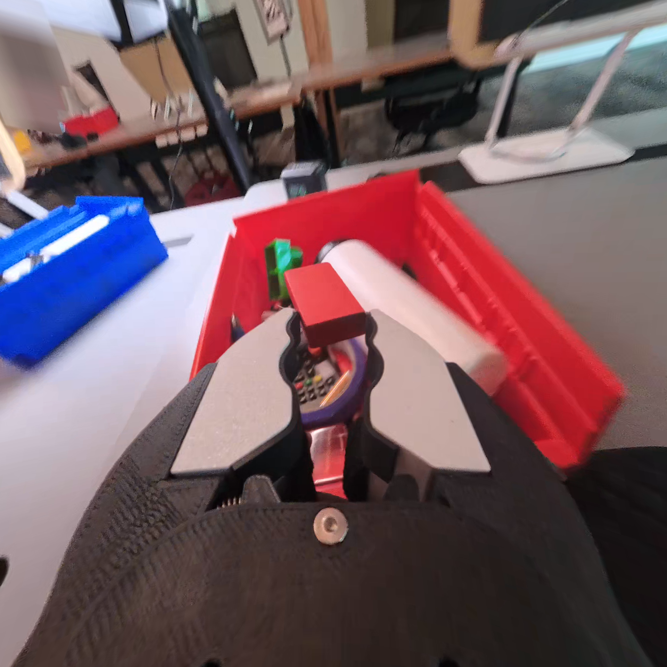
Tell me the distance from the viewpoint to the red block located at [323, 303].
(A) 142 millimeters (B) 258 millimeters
A
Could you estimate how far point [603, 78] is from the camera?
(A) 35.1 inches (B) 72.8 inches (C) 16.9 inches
C
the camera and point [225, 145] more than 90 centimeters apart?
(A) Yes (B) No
B
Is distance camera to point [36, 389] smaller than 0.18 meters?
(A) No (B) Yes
A
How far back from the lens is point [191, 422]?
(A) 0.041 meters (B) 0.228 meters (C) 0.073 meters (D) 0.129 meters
C
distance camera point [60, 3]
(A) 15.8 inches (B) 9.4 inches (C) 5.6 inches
A
